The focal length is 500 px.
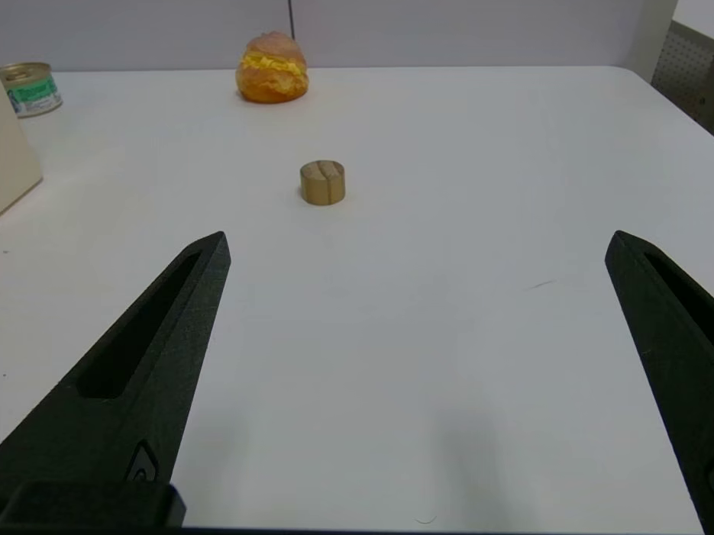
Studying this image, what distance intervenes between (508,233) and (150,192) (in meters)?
0.267

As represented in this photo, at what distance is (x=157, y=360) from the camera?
0.080 meters

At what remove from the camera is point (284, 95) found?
51.0 centimetres

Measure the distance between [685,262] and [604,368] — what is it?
11.3 centimetres

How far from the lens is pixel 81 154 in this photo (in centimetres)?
43.4

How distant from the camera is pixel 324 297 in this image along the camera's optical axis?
282 mm

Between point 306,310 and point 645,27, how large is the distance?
0.540 meters

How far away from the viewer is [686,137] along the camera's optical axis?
16.67 inches

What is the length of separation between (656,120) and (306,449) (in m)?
0.443

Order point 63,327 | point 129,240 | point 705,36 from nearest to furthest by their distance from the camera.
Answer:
1. point 63,327
2. point 129,240
3. point 705,36

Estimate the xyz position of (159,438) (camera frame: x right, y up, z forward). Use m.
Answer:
(-0.031, -0.027, 0.080)

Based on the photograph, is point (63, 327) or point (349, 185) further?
point (349, 185)

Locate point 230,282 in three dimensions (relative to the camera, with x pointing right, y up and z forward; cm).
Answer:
(-7.5, -0.9, 29.6)

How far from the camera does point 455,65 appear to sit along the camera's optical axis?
58.9 cm

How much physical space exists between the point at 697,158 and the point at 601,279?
0.201m

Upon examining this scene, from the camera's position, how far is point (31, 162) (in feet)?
1.275

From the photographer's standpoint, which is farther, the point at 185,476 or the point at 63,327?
the point at 63,327

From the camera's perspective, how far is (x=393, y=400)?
226mm

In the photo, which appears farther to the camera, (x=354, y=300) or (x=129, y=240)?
(x=129, y=240)

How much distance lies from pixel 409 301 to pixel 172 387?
0.201m

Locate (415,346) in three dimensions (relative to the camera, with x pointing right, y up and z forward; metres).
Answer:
(0.030, -0.040, 0.250)

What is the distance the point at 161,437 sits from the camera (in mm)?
81

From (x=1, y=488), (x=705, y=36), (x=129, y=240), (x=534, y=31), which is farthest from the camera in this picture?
(x=705, y=36)
